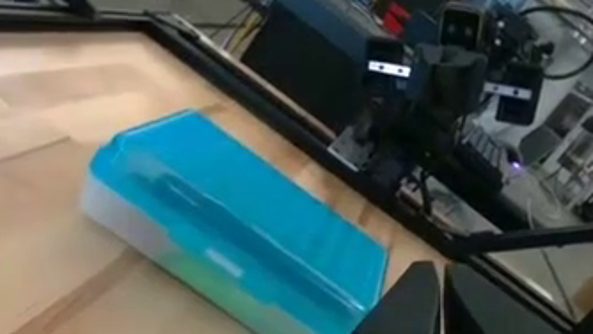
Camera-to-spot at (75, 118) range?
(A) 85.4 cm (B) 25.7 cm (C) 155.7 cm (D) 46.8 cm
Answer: D
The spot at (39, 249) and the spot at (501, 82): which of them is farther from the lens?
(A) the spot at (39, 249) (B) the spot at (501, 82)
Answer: B
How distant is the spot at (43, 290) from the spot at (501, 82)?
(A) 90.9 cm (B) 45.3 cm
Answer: B
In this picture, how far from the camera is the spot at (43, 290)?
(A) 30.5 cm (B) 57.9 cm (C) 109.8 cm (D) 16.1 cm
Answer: A
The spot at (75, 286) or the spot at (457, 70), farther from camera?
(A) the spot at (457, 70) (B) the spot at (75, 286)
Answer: A
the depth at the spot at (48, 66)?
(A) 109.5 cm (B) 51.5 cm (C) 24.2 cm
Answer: B
